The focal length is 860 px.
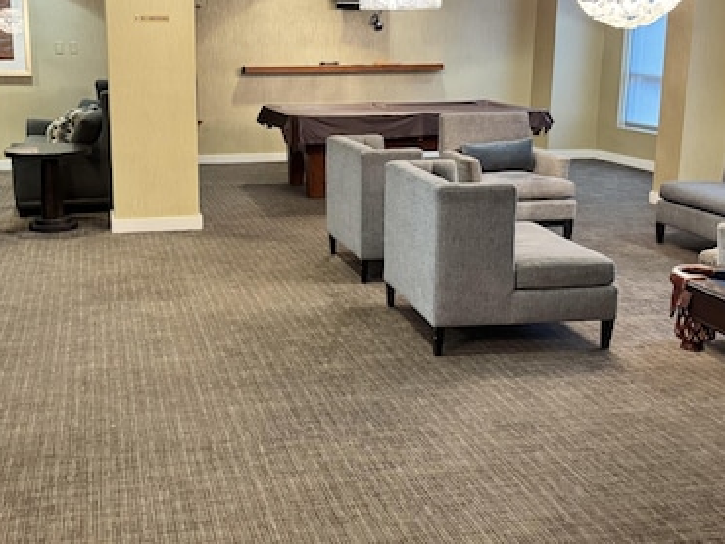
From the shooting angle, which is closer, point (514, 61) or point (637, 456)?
point (637, 456)

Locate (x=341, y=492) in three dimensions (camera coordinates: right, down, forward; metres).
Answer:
(-0.08, 0.74, 3.00)

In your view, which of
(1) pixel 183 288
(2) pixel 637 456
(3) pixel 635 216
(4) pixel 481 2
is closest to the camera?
(2) pixel 637 456

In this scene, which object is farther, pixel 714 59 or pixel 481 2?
pixel 481 2

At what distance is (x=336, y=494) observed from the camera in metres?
2.99

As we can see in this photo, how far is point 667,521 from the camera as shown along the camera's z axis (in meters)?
2.94

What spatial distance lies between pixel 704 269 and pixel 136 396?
228 centimetres

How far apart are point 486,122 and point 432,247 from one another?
3.39m

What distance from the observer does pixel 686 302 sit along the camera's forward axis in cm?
267

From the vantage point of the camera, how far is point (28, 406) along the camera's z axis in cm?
352

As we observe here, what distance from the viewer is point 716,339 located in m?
4.67

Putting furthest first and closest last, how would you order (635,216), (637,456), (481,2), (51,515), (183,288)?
(481,2), (635,216), (183,288), (637,456), (51,515)

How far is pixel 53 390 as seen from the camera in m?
3.68

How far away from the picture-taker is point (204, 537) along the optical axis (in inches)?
106

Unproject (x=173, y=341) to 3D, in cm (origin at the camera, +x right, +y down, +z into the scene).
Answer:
(-96, 35, 433)

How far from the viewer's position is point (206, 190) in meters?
8.47

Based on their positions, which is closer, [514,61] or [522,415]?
[522,415]

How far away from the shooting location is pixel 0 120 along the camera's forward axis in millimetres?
9288

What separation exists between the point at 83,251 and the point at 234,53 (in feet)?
15.1

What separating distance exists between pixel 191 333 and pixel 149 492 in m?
1.59

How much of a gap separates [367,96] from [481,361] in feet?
22.3

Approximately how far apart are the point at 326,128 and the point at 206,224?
4.61 feet

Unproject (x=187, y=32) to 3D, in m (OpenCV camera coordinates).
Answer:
(-1.35, -1.85, 6.41)
